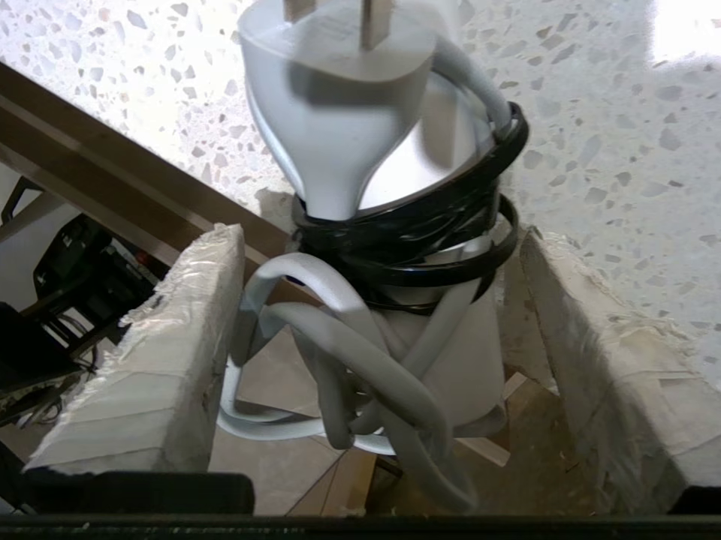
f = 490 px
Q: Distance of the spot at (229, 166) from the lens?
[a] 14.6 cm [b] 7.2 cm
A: [a]
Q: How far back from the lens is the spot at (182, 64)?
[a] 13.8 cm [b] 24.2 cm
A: [a]
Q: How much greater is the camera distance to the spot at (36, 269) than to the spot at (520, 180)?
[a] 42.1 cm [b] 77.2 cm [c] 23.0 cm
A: [b]
